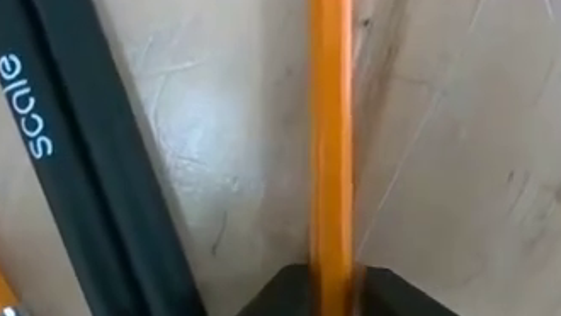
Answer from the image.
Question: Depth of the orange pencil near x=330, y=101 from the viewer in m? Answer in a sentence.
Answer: The orange pencil near x=330, y=101 appears at a camera distance of 0.097 m.

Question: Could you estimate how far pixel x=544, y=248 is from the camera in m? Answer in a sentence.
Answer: The scene depth at pixel x=544, y=248 is 0.103 m.

